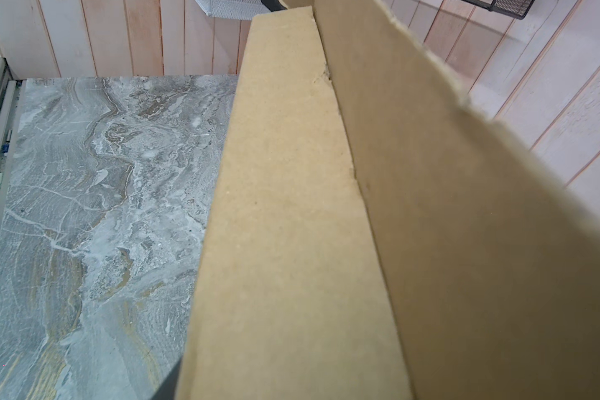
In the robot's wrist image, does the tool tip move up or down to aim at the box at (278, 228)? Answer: up
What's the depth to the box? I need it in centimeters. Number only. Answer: 7.9
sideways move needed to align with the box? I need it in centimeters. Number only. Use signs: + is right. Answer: -0.2
